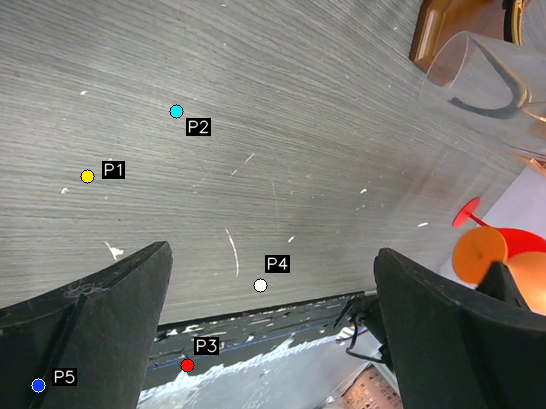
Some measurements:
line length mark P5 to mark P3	40.8 centimeters
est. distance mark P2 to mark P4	25.3 centimeters
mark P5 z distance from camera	6.8 centimeters
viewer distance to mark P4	42.5 centimeters
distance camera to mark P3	43.7 centimeters
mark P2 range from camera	23.4 centimeters
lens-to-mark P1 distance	22.7 centimeters
